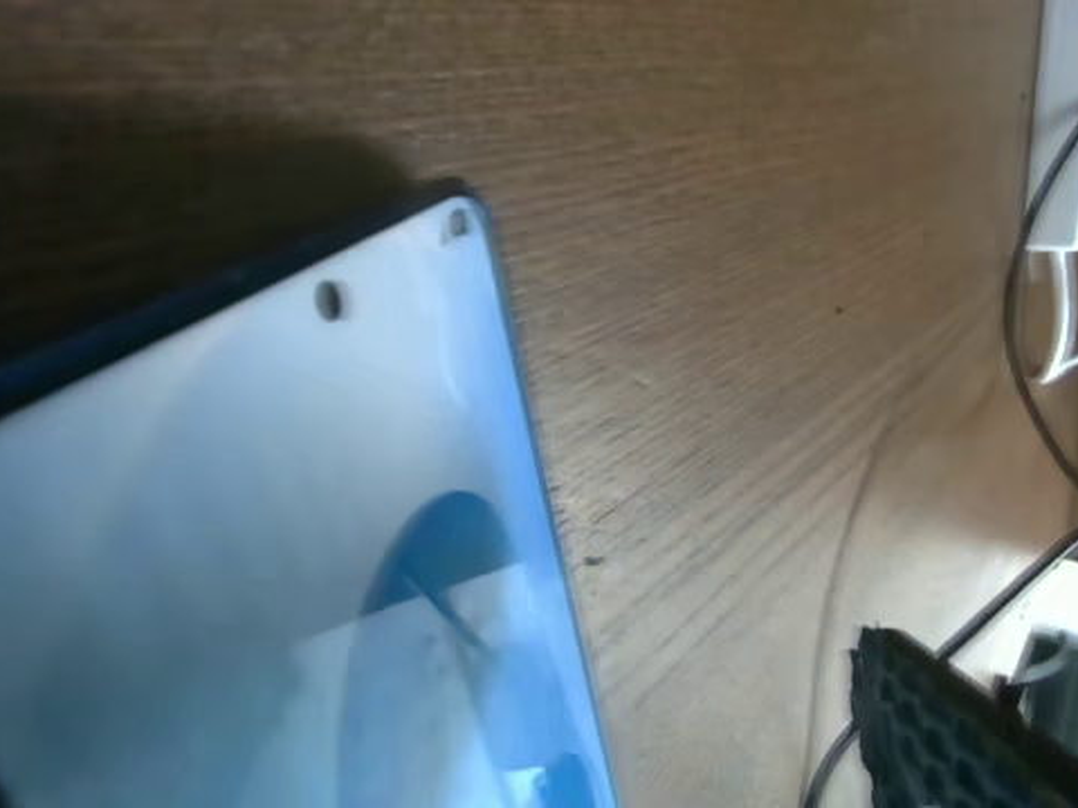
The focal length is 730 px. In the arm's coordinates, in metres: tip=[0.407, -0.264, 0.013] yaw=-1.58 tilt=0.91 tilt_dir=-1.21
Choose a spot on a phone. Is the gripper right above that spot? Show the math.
Phone: at (248, 616)
Going straight down, the gripper lands at: (516, 613)
Offset right in the image ≈ -0.040 m
Offset up in the image ≈ 0.016 m
Image right, in the arm's axes = (cos(yaw), sin(yaw)) = (cos(-1.58), sin(-1.58)) = (-0.009, -1.000)
Image up, in the arm's axes = (-sin(yaw), cos(yaw)) = (1.000, -0.009)
Move = offset right × image right + offset up × image up = -0.040 × (-0.009, -1.000) + 0.016 × (1.000, -0.009) = (0.016, 0.040) m
New position = tip + move = (0.407, -0.264) + (0.016, 0.040) = (0.423, -0.224) m
Length of the move = √(0.016² + 0.040²) = 0.043 m
Lined up (within 0.02 m)? 0.043 ≥ 0.02, so no
